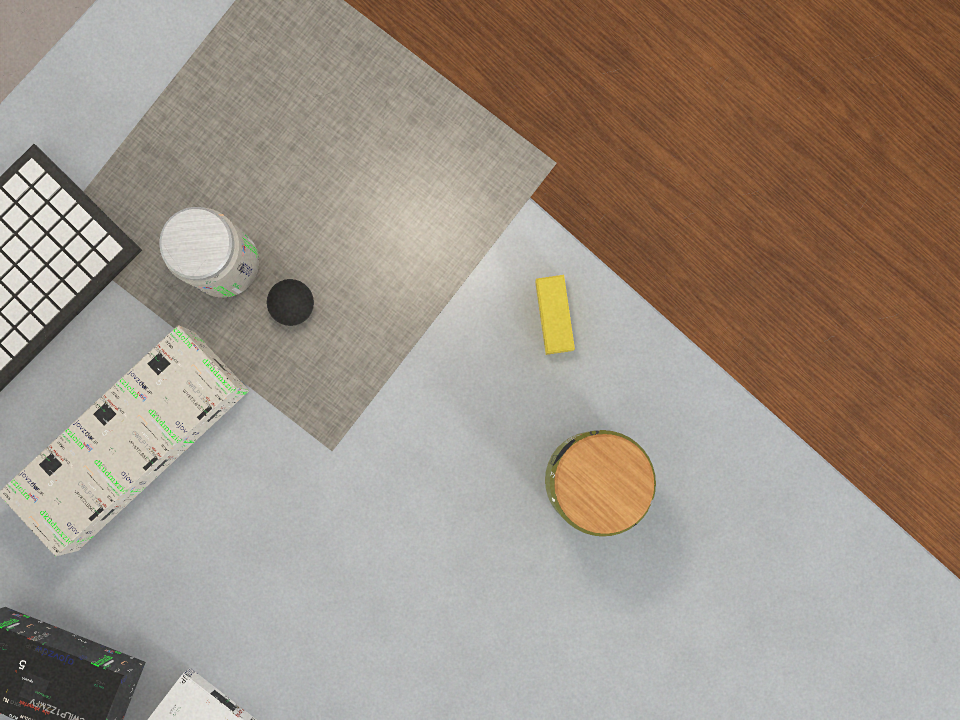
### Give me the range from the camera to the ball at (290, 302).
Approx. 1.24 m

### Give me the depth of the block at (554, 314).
Approx. 1.25 m

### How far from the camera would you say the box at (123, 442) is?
Approx. 1.20 m

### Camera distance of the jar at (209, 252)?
Approx. 1.15 m

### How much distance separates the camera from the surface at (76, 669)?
Approx. 1.19 m

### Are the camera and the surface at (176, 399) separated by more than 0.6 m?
Yes

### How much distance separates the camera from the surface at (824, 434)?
Approx. 2.08 m

